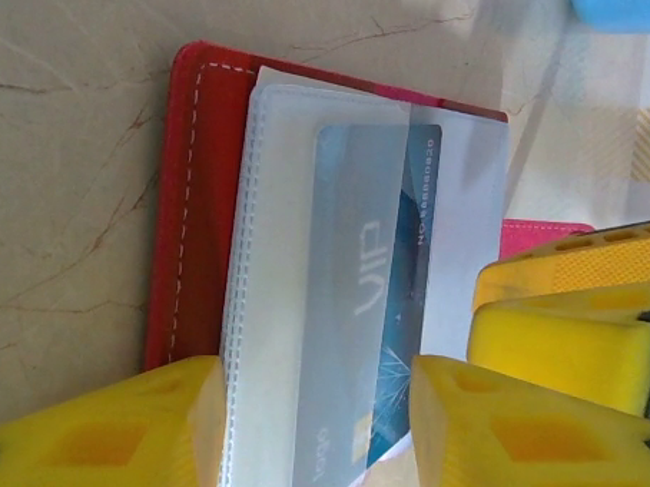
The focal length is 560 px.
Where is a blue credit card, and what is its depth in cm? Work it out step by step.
Location: (407, 294)
Edge pixels: (387, 449), (427, 125)
Size in the image = √((427 - 387)² + (449 - 125)²) = 326 px
True size ≈ 8.6 cm
Depth = focal length · true size / size in the image = 560 · 8.6 / 326 = 14.8 cm
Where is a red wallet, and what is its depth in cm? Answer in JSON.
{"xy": [212, 78], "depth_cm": 8.5}
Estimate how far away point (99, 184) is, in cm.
8.0
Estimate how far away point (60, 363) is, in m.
0.078
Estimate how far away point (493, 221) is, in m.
0.196
